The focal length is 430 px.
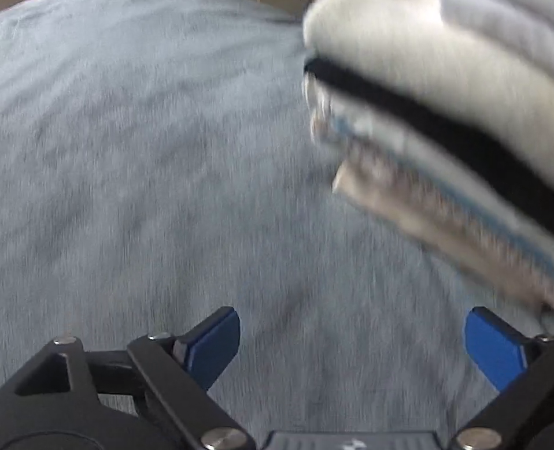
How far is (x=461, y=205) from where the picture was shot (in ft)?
0.99

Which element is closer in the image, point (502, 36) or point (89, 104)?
point (502, 36)

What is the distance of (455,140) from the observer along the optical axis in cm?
25.1

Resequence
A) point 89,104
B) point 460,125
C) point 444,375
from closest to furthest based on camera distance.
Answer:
point 460,125 < point 444,375 < point 89,104

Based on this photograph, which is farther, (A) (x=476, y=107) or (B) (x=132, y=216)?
(B) (x=132, y=216)

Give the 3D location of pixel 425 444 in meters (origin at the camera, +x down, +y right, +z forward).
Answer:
(0.036, 0.023, 0.061)

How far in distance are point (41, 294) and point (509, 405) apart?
31.7 centimetres

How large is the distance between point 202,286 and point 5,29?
580 millimetres

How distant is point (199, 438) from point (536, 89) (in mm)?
235

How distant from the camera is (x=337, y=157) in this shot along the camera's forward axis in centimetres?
44.8

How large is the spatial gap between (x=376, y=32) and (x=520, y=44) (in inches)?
3.55

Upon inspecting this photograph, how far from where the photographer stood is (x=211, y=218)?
14.44 inches

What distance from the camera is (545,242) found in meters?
0.25

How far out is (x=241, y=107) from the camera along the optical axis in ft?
1.59

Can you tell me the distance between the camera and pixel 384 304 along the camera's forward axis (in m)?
0.33

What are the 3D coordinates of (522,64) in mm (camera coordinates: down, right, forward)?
(-92, 136, 204)

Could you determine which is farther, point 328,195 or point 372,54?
point 328,195

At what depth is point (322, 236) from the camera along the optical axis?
369mm

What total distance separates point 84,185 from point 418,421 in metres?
0.34

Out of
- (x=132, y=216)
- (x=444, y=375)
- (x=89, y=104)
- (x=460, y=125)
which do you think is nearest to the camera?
(x=460, y=125)

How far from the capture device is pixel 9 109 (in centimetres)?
42.3

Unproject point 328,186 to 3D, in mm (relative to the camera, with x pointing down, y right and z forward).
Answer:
(-37, 49, 414)

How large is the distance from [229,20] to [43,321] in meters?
0.56
